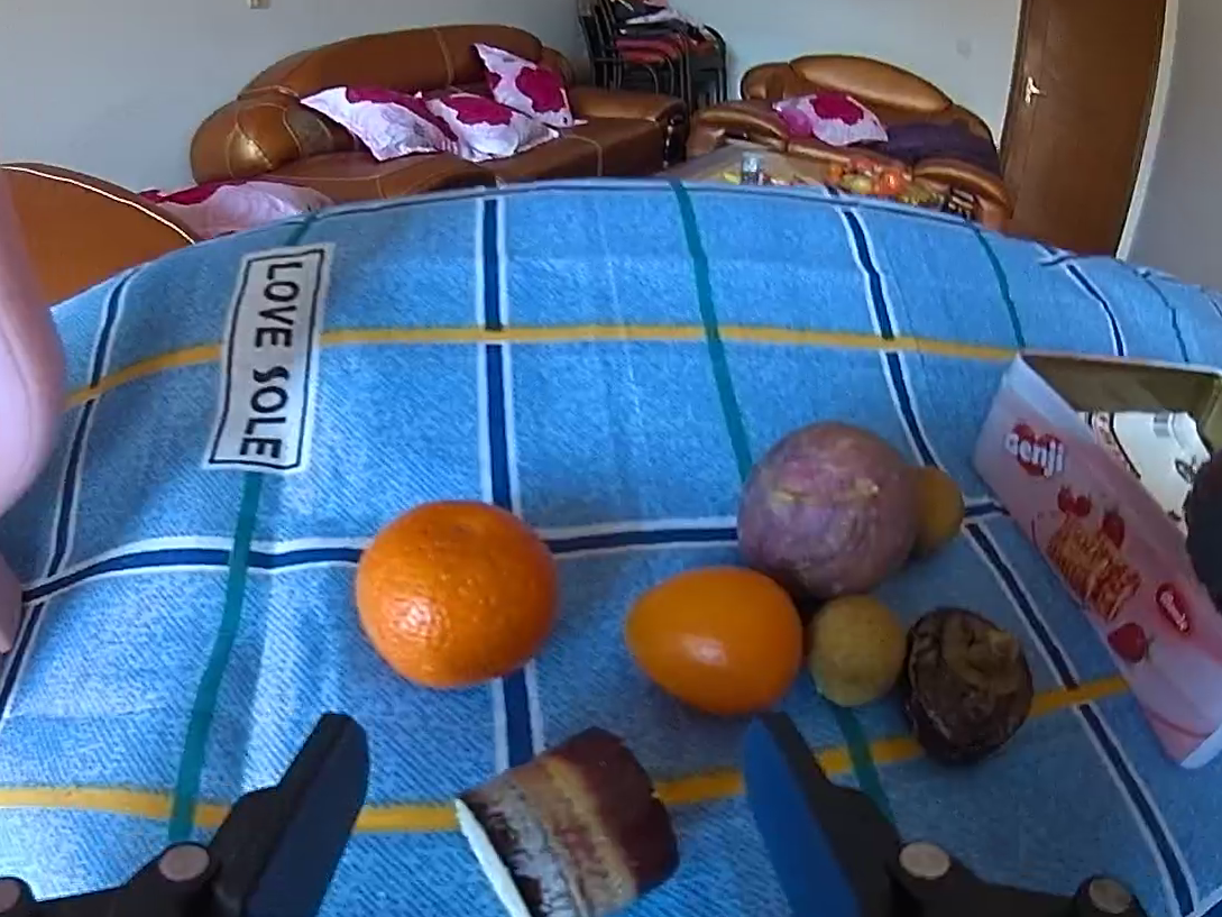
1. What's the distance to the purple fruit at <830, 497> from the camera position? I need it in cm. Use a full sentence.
From where the picture was taken, the purple fruit at <830, 497> is about 15.0 centimeters away.
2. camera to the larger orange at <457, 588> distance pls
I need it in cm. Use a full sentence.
The camera is separated from the larger orange at <457, 588> by 14.3 centimeters.
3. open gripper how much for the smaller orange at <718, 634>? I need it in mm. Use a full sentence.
To fit around the smaller orange at <718, 634>, the fingers should spread 40 millimeters.
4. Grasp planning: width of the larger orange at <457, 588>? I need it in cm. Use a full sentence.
The real width of the larger orange at <457, 588> is roughly 4.5 centimeters.
